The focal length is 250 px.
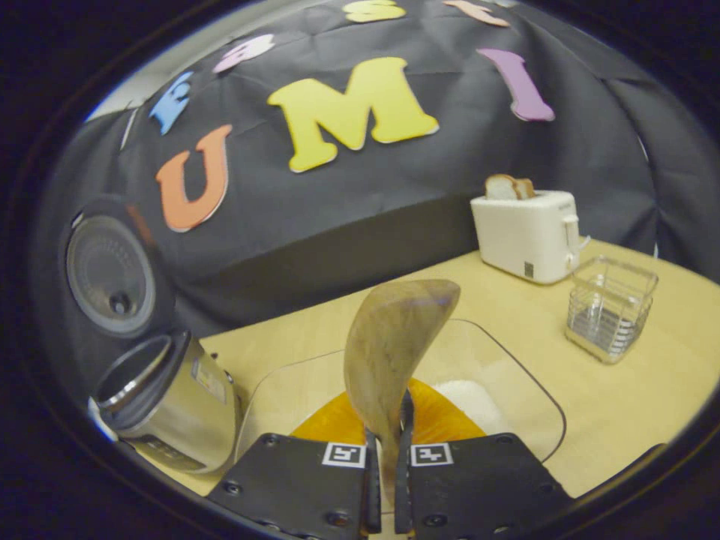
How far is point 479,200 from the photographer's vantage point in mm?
478

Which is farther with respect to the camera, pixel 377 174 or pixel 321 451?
pixel 377 174

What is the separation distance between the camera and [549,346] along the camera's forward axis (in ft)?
0.751

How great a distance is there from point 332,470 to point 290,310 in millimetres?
660

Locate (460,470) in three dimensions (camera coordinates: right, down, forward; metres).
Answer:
(0.029, 0.069, 0.046)

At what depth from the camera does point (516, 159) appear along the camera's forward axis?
1.544 feet

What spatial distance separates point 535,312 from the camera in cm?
30.4

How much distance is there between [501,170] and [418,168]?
20.9 cm

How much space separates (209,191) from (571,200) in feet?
2.749

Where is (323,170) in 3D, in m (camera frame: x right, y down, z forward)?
(-0.089, -0.267, 0.538)

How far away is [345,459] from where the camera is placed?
57mm

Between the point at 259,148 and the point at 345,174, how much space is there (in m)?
0.252

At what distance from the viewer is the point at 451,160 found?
495 mm

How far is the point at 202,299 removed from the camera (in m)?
0.691

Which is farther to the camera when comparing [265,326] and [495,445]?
[265,326]

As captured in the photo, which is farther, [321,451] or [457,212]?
[457,212]

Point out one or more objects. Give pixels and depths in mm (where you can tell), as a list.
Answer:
- rice tray [508,375]
- wooden spoon [391,352]: 77 mm

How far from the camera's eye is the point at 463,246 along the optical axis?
584mm
